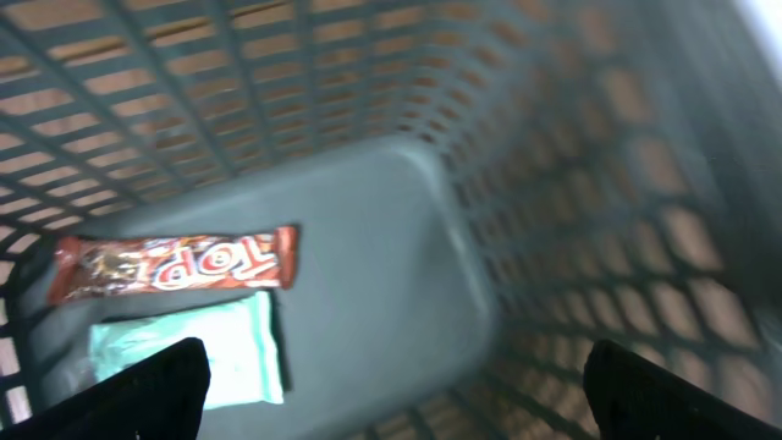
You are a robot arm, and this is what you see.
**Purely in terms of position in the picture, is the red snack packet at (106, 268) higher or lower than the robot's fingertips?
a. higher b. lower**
a

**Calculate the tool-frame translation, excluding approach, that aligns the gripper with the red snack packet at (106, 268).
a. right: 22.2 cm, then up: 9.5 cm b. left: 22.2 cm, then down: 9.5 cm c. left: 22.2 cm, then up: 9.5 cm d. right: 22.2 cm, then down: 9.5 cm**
b

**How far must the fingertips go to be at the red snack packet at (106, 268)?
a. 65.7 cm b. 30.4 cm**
b

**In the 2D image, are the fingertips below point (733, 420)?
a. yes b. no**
b

